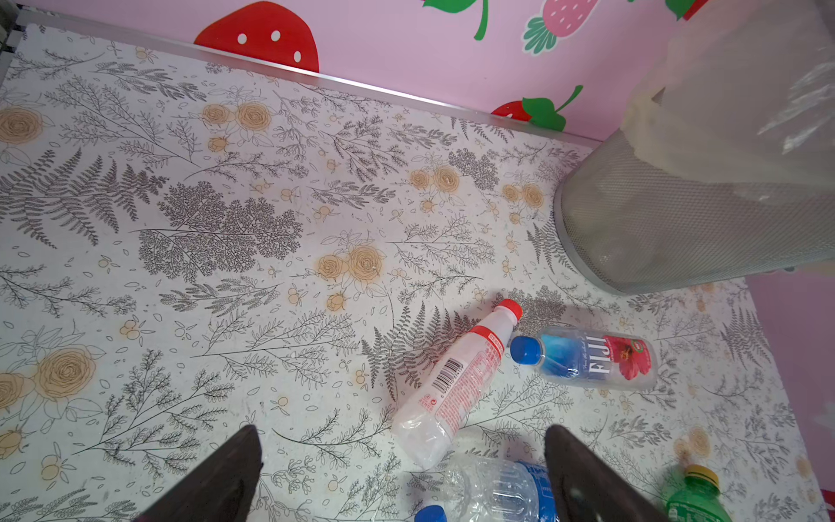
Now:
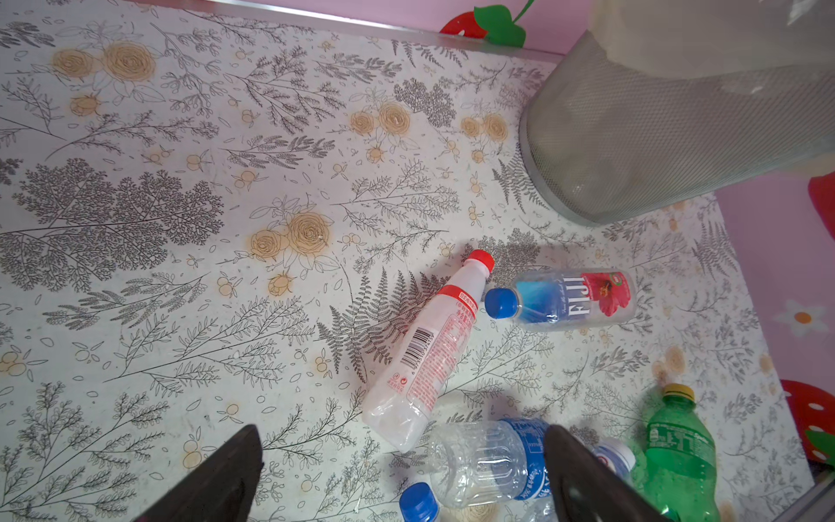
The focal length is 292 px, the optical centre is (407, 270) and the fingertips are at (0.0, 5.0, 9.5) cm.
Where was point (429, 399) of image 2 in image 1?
[454, 423]
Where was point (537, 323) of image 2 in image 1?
[558, 376]
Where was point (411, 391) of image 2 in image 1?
[439, 412]
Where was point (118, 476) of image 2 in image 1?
[186, 439]
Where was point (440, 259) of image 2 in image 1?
[473, 302]
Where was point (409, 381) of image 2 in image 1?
[438, 403]
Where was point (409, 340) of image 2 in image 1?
[440, 368]
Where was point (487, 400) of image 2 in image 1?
[504, 442]
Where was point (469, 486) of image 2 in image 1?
[483, 515]
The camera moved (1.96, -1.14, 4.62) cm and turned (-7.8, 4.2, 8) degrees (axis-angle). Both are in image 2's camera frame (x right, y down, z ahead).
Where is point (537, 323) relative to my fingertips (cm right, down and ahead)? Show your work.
In image 1: (558, 376)
Lens distortion: small, but non-square pixels can throw off triangulation
Depth by eye ~ 30.9 cm
Right of the camera ~ 13.8 cm
Down from the camera ~ 5.3 cm
Offset = (right, down, depth) - fingertips = (13.8, 5.3, 30.9) - (0.0, 5.0, 9.5) = (13.8, 0.3, 21.4) cm
Between the fingers? no
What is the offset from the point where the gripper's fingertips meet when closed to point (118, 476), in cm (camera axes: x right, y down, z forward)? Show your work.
In image 1: (186, 439)
Lens distortion: small
Corrected for the turn = (186, 439) rotated by (7.8, -4.2, -8) degrees = (192, 426)
Disparity in x = 192 - 118 = 74 px
Pixels from centre = 192 - 407 = -215 px
Depth = (focal length * move right - pixels from centre * move ahead) / disparity = (292 * 1.96 - (-215) * 4.62) / 74 = (572.32 - (-993.3)) / 74 = 1565.62 / 74 = 21.2 cm
Right of the camera ~ -21.1 cm
Down from the camera ~ 14.0 cm
Offset = (right, down, depth) - fingertips = (-21.1, 14.0, 21.2) - (0.0, 5.0, 9.5) = (-21.1, 9.0, 11.7) cm
Between the fingers? no
